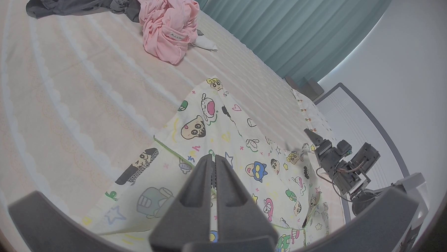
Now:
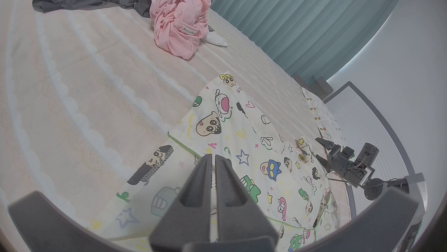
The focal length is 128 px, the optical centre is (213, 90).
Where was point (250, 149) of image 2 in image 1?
[234, 152]
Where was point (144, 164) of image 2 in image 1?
[131, 166]
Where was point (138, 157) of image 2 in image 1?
[126, 159]
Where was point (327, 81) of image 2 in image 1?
[318, 82]
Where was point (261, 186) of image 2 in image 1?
[246, 187]
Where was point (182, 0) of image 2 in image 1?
[170, 6]
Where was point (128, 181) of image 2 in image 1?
[116, 182]
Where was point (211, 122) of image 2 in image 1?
[196, 126]
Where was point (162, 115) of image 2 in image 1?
[149, 119]
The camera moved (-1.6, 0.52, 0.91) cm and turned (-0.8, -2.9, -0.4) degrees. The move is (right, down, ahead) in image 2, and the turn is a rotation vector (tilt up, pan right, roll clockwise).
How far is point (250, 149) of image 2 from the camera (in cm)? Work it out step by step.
Match in image 1: (234, 152)
Lens distortion: too large to triangulate
Estimated depth: about 21.8 cm
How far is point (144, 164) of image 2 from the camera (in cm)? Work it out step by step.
Match in image 1: (131, 166)
Lens distortion: too large to triangulate
Estimated depth: about 12.4 cm
